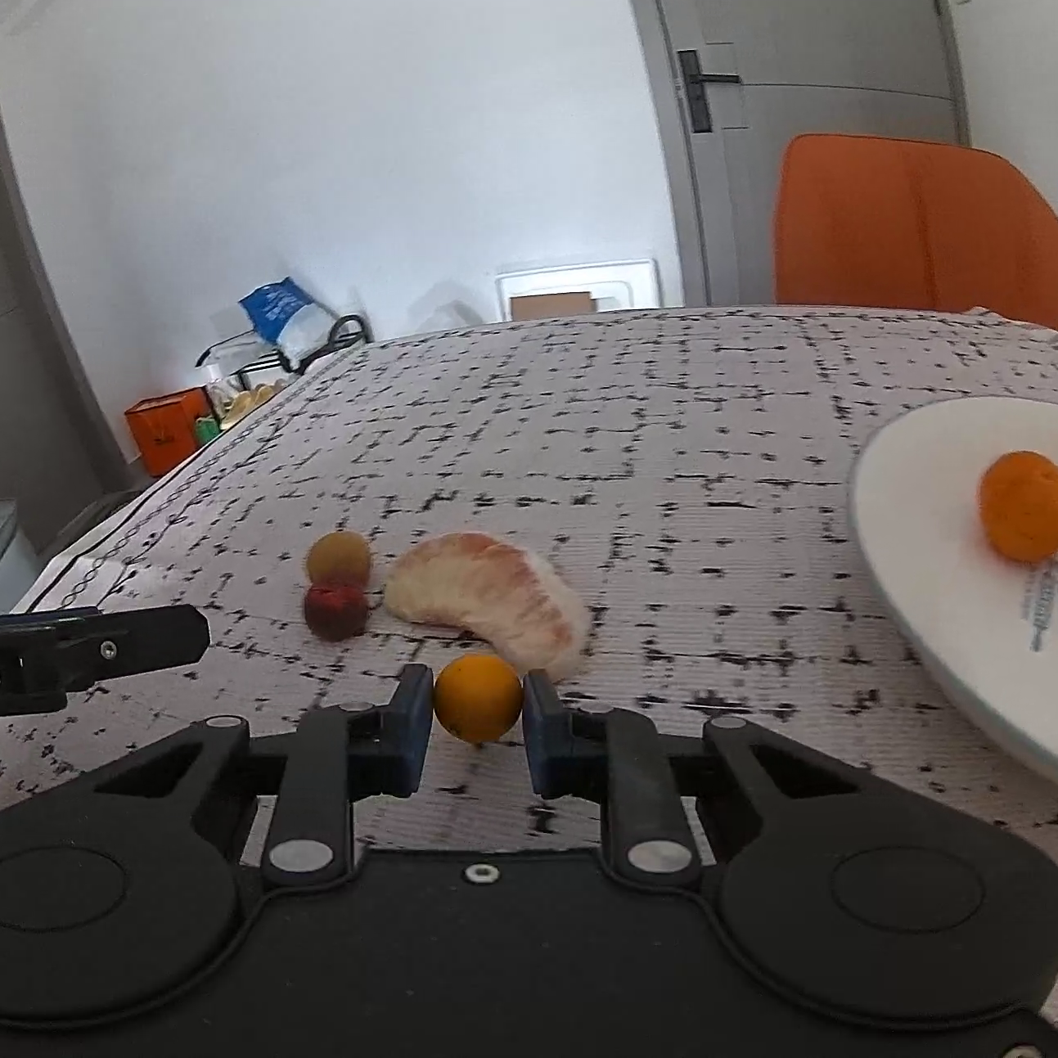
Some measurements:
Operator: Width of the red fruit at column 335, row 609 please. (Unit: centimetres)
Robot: Around 2.5cm across.
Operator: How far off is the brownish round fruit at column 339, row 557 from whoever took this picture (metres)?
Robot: Depth: 0.241m.
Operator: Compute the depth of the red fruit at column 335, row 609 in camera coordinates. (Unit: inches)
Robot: Around 8.7in.
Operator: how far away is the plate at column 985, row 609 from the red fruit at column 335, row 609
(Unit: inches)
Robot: My estimate is 9.2in.
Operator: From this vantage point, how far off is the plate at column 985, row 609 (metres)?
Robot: It's roughly 0.152m from the lens.
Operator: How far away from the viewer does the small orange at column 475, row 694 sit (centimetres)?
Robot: Roughly 12.4cm from the viewpoint.
